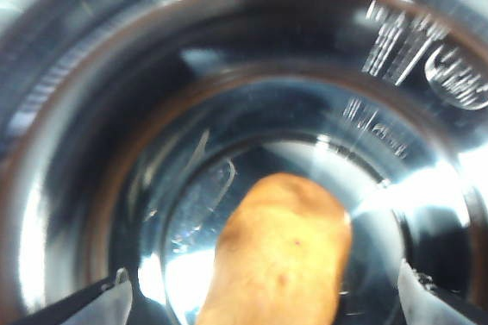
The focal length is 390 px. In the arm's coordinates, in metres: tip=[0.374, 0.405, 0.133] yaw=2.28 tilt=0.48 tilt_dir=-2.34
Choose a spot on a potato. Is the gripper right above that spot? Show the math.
Potato: pixel (273, 280)
Going straight down, the gripper lands at: (269, 277)
Gap right in the picture ≈ 0.002 m
Gap up in the picture ≈ -0.001 m
Picture right, in the arm's axes = (cos(yaw), sin(yaw)) = (cos(2.28), sin(2.28)) = (-0.651, 0.759)
Picture up, in the arm's axes = (-sin(yaw), cos(yaw)) = (-0.759, -0.651)
Move = gap right * picture right + gap up * picture up = 0.002 * (-0.651, 0.759) + (-0.001) * (-0.759, -0.651) = (-0.001, 0.002) m
Target = tip + move = (0.374, 0.405) + (-0.001, 0.002) = (0.373, 0.407) m
Length of the move = sqrt((-0.001)^2 + 0.002^2) = 0.002 m
Lined up (within 0.02 m)? 0.002 < 0.02, so yes
